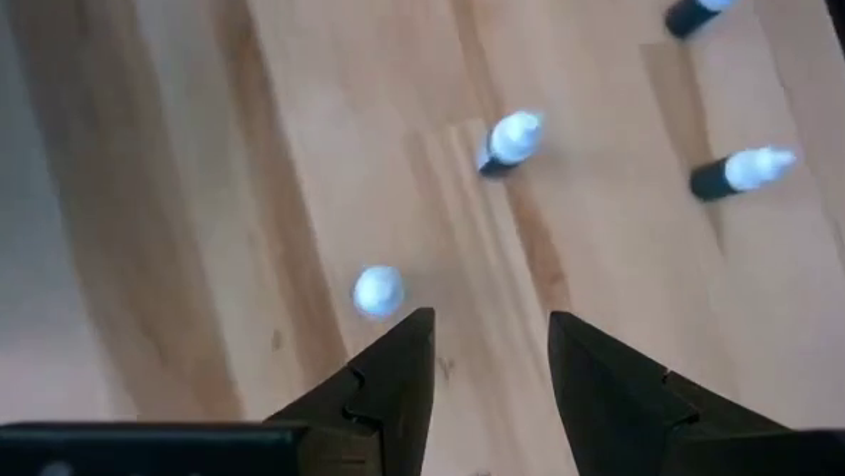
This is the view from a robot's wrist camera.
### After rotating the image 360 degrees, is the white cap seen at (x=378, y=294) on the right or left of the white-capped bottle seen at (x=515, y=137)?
left

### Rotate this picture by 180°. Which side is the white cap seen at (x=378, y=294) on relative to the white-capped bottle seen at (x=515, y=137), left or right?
right

